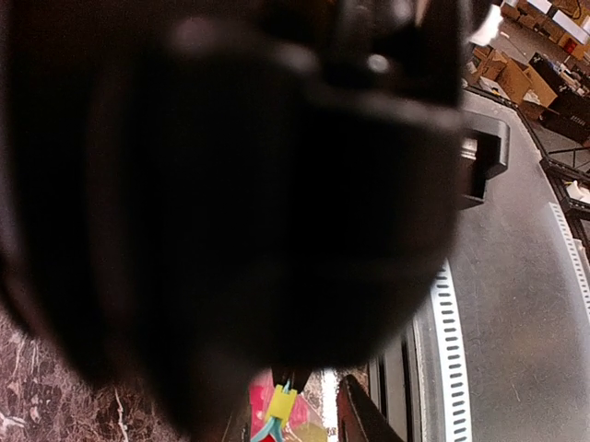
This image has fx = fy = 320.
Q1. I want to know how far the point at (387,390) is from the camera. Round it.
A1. 11 inches

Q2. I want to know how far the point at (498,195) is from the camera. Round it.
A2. 18 inches

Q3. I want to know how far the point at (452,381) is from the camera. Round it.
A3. 11 inches

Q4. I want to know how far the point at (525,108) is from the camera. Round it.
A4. 90 inches

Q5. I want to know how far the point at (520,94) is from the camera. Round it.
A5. 89 inches

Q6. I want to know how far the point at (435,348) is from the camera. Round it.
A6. 12 inches

